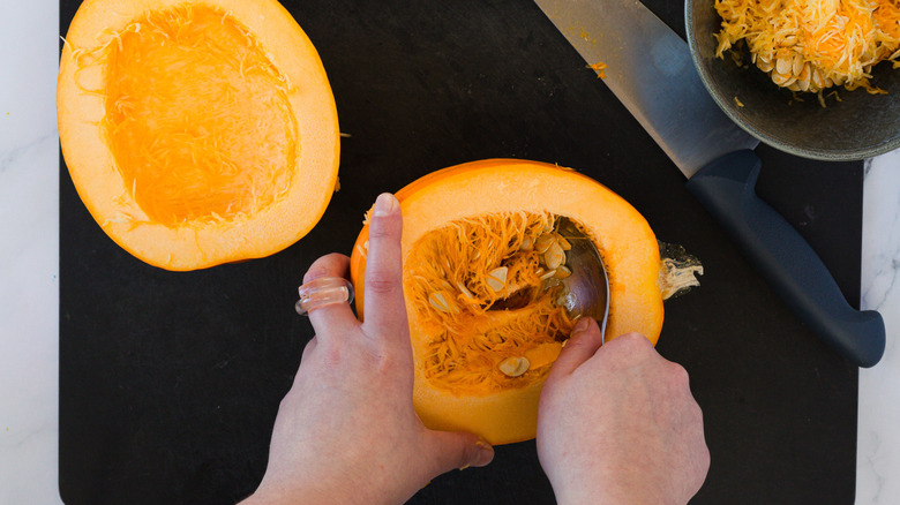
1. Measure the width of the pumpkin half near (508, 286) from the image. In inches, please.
5.6in
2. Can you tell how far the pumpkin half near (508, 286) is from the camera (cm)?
39.6cm
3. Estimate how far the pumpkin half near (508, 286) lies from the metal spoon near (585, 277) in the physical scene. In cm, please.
3.8cm
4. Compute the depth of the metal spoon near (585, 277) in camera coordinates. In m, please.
0.388m
